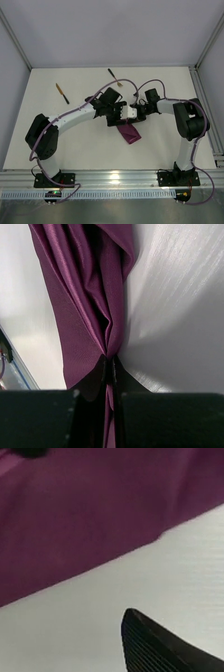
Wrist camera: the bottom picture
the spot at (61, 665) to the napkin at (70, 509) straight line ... 8.9 centimeters
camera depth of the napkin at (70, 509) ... 21.7 centimeters
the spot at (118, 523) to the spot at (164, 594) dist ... 4.4 centimeters
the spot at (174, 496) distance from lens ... 20.9 centimeters
